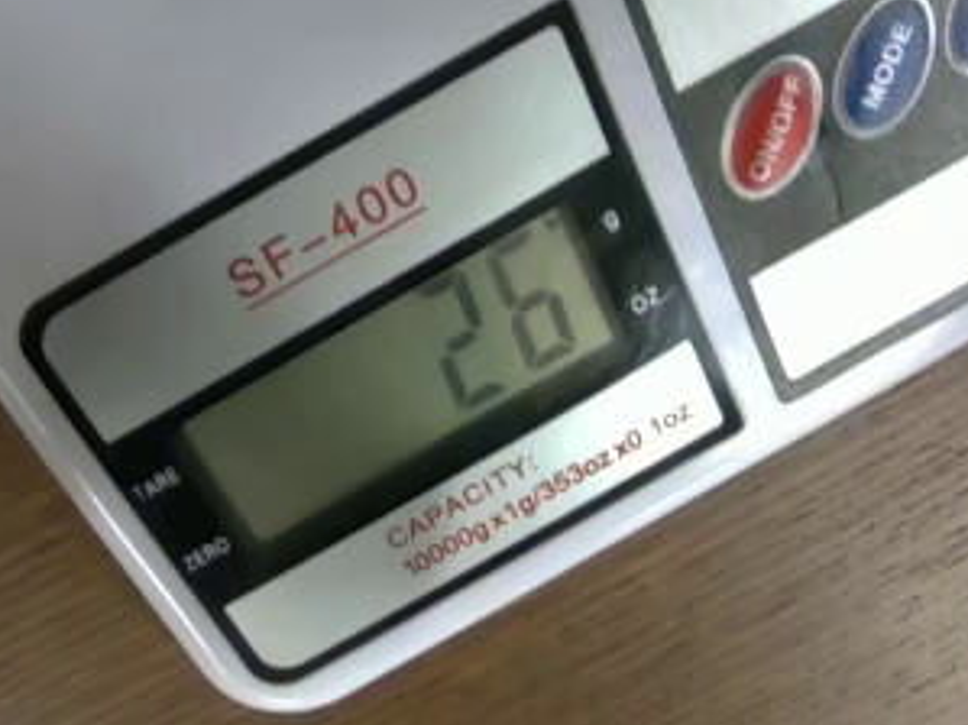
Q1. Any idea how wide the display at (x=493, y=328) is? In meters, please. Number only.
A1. 0.017

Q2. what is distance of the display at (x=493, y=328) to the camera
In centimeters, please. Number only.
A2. 12.1

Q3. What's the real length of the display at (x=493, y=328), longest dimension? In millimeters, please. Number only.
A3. 50

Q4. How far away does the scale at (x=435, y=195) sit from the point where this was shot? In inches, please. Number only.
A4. 4.5

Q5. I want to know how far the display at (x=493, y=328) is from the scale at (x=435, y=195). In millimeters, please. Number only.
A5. 17

